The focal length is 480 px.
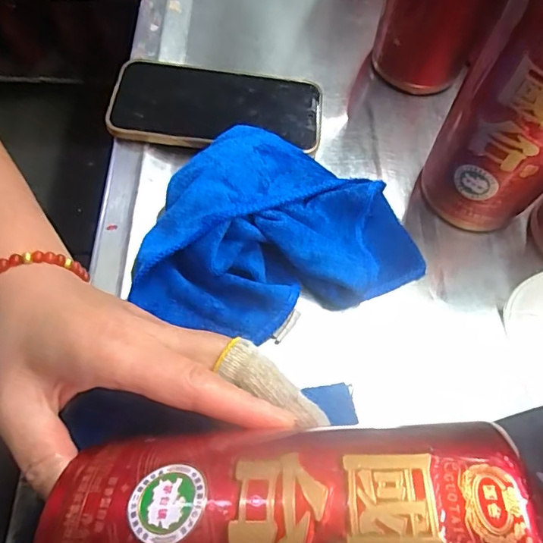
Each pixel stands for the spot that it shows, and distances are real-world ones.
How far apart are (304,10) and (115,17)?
71.8cm

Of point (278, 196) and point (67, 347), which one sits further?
point (278, 196)

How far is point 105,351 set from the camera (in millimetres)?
202

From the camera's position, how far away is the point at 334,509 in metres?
0.15

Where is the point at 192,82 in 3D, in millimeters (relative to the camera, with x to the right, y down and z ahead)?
(-63, -150, 383)

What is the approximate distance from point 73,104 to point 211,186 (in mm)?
1039

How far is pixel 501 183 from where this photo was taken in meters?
0.29

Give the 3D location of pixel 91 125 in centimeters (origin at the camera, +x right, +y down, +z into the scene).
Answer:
(-45.0, -36.5, 120.8)

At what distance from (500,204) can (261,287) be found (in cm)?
16.5

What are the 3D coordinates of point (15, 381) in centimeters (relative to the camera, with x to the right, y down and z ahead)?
(-11.0, 4.7, 20.8)

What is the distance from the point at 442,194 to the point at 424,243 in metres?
0.04

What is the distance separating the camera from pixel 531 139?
25.8cm

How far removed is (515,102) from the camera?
248 millimetres

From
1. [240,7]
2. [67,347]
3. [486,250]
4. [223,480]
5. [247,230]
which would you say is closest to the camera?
[223,480]

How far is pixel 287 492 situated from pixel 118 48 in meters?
1.12

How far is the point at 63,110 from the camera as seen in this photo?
118.6cm

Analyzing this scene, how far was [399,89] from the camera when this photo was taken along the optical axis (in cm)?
41.3

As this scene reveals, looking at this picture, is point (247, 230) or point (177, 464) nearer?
point (177, 464)

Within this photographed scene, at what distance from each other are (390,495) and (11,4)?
1191mm

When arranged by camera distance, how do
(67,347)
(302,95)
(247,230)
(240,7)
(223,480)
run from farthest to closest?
(240,7)
(302,95)
(247,230)
(67,347)
(223,480)

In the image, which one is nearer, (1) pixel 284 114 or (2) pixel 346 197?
(2) pixel 346 197

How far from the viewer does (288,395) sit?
0.21 m

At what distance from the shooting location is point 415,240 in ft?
1.13
